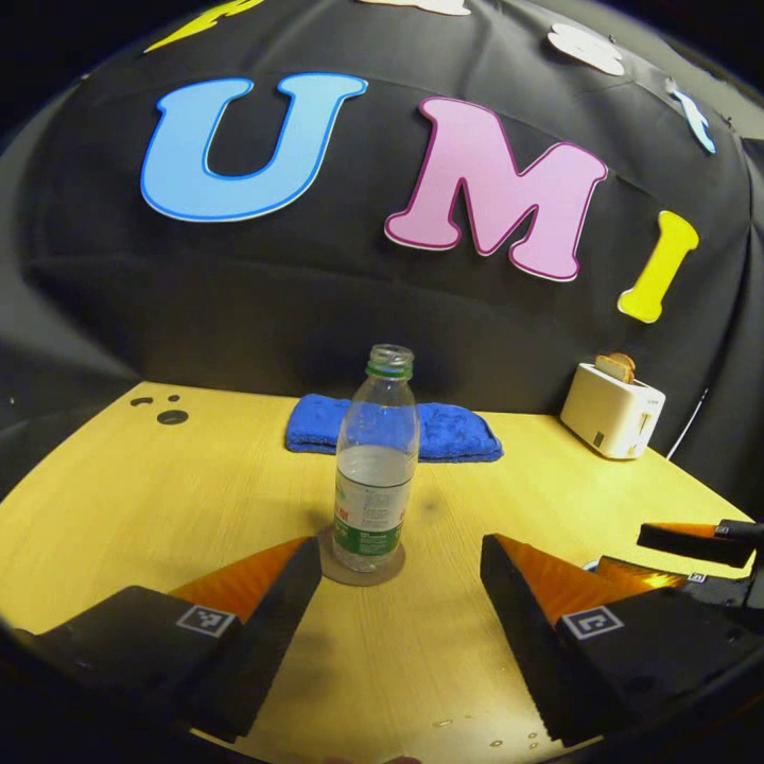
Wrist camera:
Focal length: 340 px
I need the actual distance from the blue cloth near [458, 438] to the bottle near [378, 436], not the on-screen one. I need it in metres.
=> Around 0.299 m, point to point.
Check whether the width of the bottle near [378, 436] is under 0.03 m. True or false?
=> False.
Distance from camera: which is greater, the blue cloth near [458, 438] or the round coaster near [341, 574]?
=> It would be the blue cloth.
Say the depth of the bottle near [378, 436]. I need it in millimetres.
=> About 217 mm from the camera.
